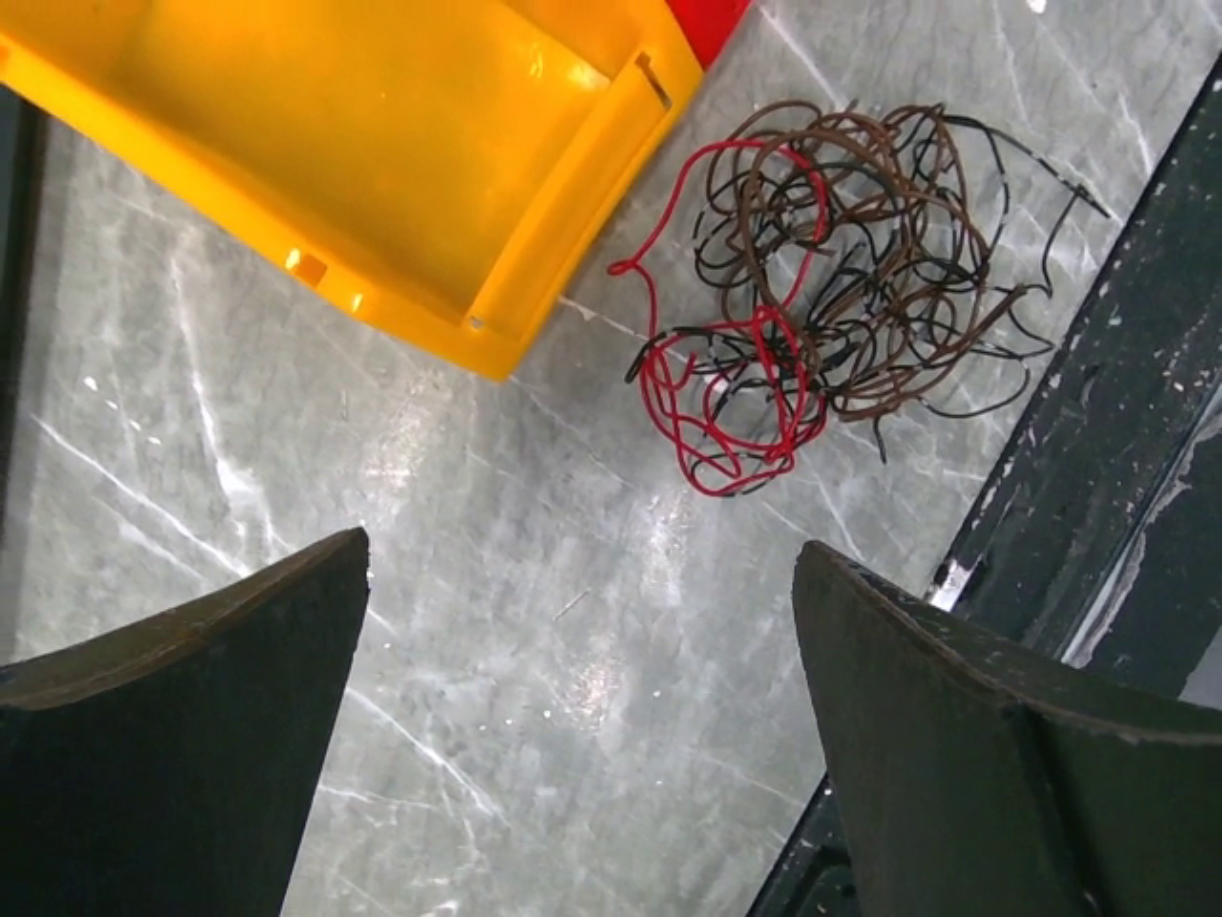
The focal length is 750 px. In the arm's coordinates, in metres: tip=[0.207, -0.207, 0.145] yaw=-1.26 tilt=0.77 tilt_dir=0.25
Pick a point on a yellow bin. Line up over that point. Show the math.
Yellow bin: pixel (422, 153)
Going straight down, the gripper lands at: (574, 467)
Offset right in the image ≈ -0.054 m
Offset up in the image ≈ 0.112 m
Image right, in the arm's axes = (cos(yaw), sin(yaw)) = (cos(-1.26), sin(-1.26)) = (0.306, -0.952)
Image up, in the arm's axes = (-sin(yaw), cos(yaw)) = (0.952, 0.306)
Move = offset right × image right + offset up × image up = -0.054 × (0.306, -0.952) + 0.112 × (0.952, 0.306) = (0.090, 0.086) m
Goal = tip + move = (0.207, -0.207) + (0.090, 0.086) = (0.297, -0.121) m
Distance to move = √(0.090² + 0.086²) = 0.124 m
Lined up already (within 0.02 m)? 0.124 ≥ 0.02, so no
